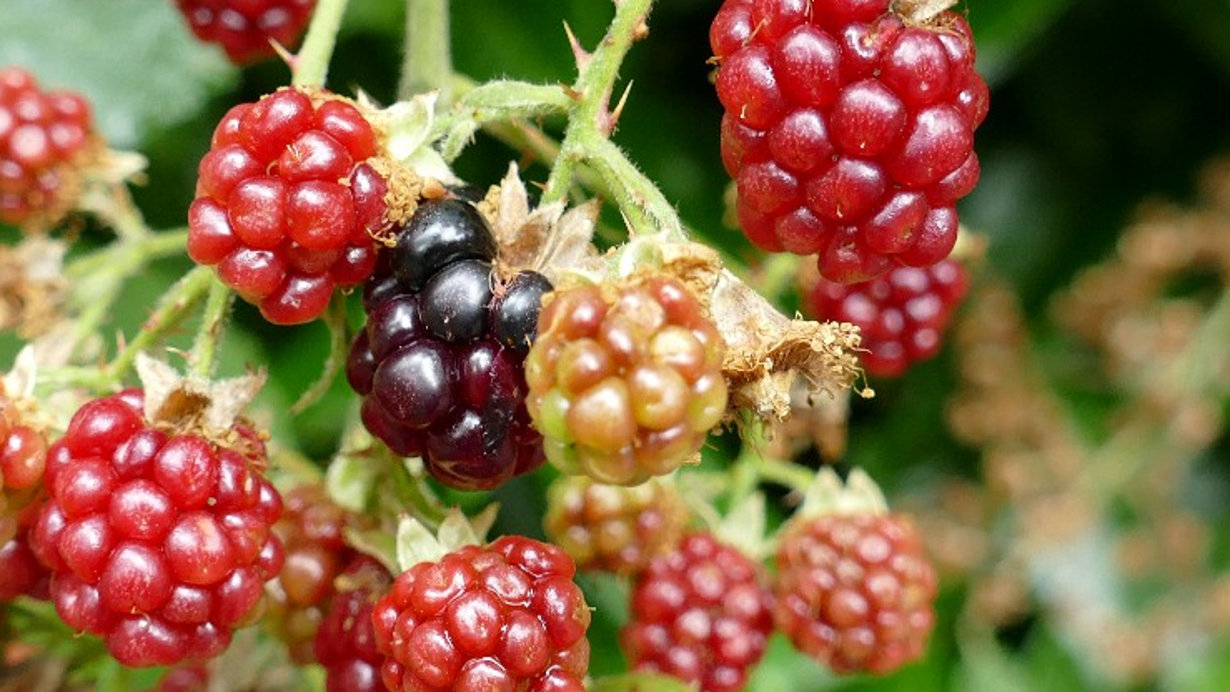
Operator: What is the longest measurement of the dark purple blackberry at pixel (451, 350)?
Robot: Around 1.8 centimeters
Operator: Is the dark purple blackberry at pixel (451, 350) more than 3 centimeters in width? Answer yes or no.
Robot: No
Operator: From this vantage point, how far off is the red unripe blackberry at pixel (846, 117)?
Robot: Around 11.0 centimeters
